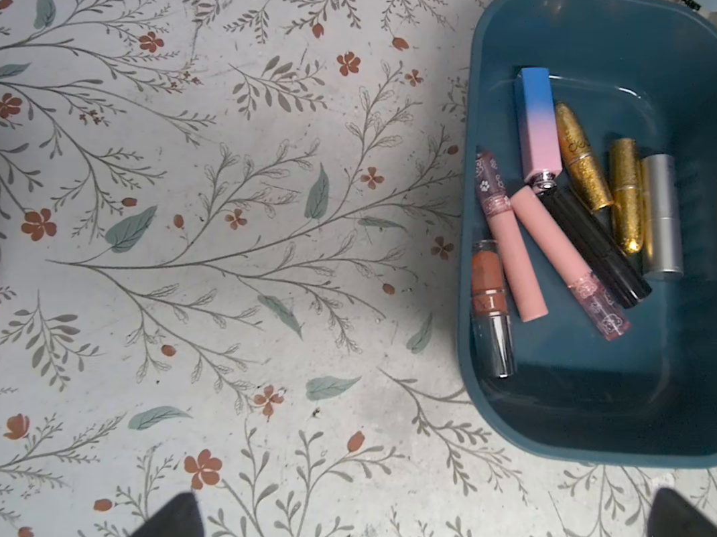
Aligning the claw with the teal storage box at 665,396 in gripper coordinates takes 151mm right and 109mm down.
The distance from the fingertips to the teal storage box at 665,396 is 239mm.
